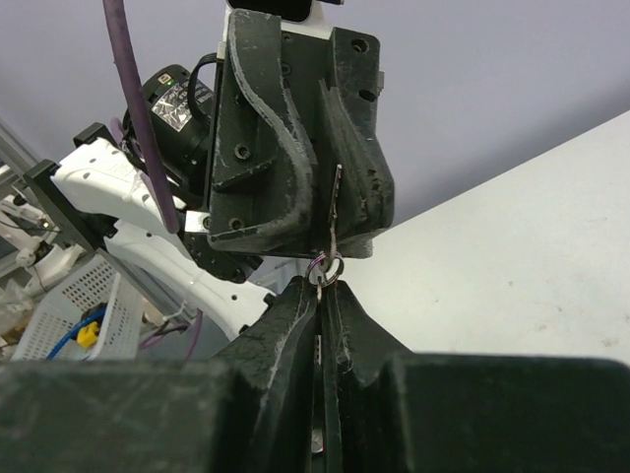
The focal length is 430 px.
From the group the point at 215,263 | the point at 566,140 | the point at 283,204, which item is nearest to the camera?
the point at 283,204

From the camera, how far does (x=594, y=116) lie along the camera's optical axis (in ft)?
2.399

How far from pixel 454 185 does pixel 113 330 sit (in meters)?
0.652

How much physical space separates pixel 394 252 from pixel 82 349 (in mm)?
663

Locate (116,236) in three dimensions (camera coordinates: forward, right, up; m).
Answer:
(0.484, -0.222, -0.001)

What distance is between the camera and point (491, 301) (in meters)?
0.546

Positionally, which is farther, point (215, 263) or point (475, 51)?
point (475, 51)

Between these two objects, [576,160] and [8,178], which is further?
[8,178]

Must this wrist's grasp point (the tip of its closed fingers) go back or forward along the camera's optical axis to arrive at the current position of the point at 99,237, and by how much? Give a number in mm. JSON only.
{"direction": "forward", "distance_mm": 339}

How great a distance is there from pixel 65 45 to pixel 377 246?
0.545 m

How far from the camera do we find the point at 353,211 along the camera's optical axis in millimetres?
121

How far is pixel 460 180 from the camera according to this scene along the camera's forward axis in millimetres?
773

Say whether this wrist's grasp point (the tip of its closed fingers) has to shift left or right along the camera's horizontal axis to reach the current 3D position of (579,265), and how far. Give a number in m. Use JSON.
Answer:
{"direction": "right", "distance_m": 0.329}

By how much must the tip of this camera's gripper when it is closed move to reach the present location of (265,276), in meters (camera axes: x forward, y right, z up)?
(0.666, -0.095, -0.057)

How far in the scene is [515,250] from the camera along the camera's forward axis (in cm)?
58.7

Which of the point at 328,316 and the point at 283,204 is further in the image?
the point at 283,204

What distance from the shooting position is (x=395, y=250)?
712 mm

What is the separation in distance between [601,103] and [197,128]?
757 millimetres

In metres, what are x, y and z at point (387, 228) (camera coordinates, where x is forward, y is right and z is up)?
(0.112, 0.019, 0.002)

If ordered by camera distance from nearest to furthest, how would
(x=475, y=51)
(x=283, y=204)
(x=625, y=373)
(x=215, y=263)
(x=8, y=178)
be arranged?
1. (x=625, y=373)
2. (x=283, y=204)
3. (x=215, y=263)
4. (x=475, y=51)
5. (x=8, y=178)

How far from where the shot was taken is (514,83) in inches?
27.07

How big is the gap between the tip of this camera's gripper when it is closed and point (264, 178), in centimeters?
5.0

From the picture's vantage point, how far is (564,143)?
0.711m

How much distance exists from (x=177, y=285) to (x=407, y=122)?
1.472 feet

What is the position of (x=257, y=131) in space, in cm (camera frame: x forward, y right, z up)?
(17.9, -2.4, 4.4)

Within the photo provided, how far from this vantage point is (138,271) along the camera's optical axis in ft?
2.432

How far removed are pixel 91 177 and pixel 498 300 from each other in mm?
484
